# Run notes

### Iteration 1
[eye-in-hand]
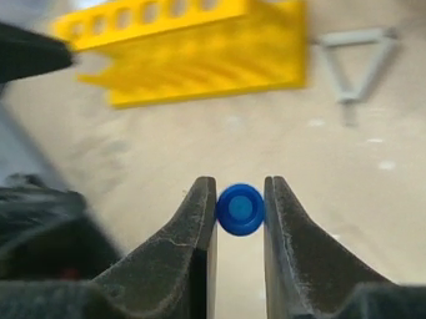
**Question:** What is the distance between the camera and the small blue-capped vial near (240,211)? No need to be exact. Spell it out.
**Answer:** One hundred thirty-four millimetres.


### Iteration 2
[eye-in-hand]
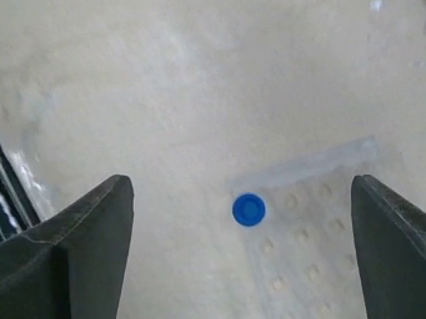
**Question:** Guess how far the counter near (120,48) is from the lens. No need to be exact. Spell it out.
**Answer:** Three hundred eighteen millimetres.

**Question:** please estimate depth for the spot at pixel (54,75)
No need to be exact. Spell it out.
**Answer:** Three hundred twenty-two millimetres.

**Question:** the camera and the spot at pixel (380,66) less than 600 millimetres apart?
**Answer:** Yes.

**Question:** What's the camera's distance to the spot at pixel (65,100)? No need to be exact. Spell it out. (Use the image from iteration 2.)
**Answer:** Three hundred nineteen millimetres.

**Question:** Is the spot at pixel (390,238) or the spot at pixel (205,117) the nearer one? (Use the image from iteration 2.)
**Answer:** The spot at pixel (390,238).


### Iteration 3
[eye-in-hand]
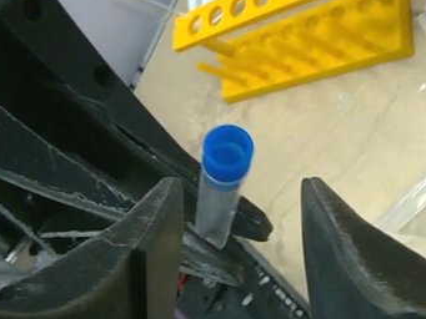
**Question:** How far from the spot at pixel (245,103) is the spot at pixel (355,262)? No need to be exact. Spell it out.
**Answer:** Five hundred forty millimetres.


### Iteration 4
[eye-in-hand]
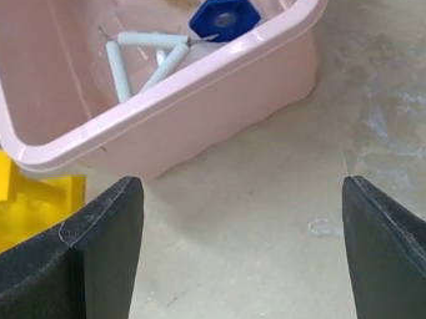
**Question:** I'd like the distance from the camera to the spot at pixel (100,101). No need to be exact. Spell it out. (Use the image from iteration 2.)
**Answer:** Three hundred fifteen millimetres.

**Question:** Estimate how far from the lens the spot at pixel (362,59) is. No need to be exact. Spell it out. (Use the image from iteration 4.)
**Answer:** Four hundred twenty-three millimetres.

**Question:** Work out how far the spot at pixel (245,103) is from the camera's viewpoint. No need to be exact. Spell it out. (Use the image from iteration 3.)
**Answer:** Six hundred twenty millimetres.

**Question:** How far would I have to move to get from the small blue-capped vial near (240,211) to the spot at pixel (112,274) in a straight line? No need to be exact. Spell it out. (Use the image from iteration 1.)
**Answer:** Fifty-five millimetres.

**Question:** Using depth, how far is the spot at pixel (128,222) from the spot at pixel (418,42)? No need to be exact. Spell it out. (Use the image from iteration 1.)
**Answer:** Three hundred thirty-six millimetres.

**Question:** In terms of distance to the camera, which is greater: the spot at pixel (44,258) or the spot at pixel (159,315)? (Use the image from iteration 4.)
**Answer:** The spot at pixel (159,315).

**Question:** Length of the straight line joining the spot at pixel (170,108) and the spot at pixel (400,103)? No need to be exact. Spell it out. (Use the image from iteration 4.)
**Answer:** One hundred eighty-five millimetres.

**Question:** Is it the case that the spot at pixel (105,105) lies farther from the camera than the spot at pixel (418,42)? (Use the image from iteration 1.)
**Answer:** Yes.

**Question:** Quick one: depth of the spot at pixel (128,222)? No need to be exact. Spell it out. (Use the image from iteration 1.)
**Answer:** Five hundred seventy-two millimetres.

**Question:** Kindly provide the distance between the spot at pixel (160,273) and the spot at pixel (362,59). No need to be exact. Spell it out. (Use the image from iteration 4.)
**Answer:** Two hundred thirty-two millimetres.

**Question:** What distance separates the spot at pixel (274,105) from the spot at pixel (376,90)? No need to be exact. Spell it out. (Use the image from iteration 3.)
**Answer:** One hundred twenty-six millimetres.

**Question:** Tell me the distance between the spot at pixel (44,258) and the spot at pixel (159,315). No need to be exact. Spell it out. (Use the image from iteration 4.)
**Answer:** Three hundred forty-three millimetres.

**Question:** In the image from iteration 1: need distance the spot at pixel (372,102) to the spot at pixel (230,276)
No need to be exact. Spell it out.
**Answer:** One hundred ninety-eight millimetres.

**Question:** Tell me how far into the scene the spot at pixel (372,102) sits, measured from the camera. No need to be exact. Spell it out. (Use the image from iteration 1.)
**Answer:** Four hundred twenty-one millimetres.

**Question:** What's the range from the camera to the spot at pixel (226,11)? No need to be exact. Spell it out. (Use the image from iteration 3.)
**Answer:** Five hundred twenty-nine millimetres.

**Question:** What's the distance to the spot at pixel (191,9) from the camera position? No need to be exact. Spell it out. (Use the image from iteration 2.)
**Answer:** Three hundred fifteen millimetres.

